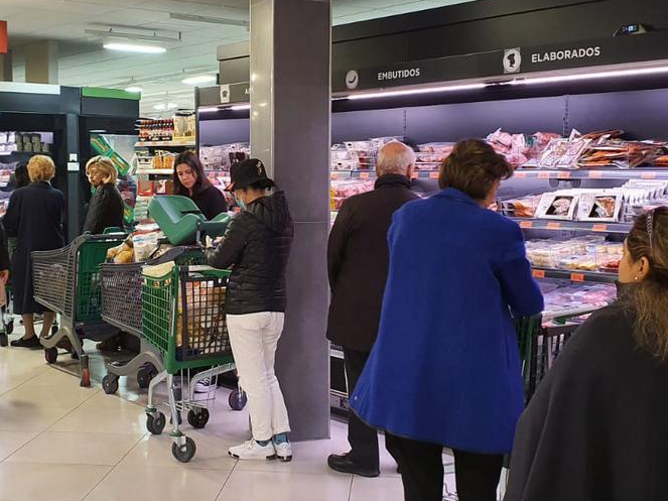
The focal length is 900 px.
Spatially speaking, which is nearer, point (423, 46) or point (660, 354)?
point (660, 354)

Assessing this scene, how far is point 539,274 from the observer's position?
17.8 ft

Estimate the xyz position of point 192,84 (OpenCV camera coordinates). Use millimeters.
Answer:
(-3615, -4262, 22769)

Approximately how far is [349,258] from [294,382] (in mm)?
1365

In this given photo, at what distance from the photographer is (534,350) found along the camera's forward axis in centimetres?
360

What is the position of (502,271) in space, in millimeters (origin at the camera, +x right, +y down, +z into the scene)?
(551, 68, 3027)

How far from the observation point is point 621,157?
17.2ft

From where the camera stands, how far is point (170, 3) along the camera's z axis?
34.0 ft

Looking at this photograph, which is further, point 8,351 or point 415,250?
point 8,351

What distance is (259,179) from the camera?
16.5ft

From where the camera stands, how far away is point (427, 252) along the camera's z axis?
3.02 meters

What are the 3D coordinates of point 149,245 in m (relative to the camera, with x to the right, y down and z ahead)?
(-1.30, -0.03, 6.27)

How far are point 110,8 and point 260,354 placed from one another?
22.8 ft

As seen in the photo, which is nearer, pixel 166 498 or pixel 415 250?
pixel 415 250

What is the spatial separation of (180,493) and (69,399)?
213 centimetres

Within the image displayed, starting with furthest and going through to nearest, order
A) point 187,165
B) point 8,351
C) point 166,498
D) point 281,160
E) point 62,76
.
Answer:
point 62,76 → point 8,351 → point 187,165 → point 281,160 → point 166,498

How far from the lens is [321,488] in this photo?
192 inches

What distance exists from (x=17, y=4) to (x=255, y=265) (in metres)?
7.00

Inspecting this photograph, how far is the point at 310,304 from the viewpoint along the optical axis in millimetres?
5824

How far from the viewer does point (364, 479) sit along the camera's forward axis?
5.04 meters

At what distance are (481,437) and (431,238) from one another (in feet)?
2.16

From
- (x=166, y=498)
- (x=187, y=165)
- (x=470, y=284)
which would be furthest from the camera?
(x=187, y=165)

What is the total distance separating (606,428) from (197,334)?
362cm
